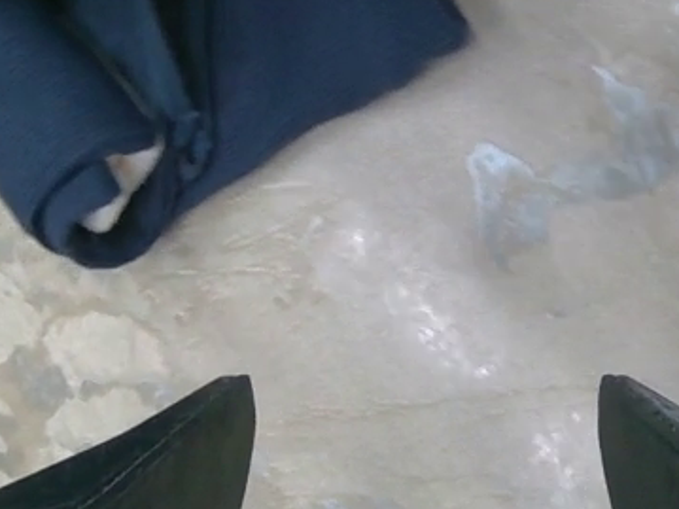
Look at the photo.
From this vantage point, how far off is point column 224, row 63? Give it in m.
About 0.227 metres.
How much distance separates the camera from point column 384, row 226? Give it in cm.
About 22.9 centimetres.
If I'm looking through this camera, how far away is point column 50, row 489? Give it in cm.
About 9.2 centimetres.
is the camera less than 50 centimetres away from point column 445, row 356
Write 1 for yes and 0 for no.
1
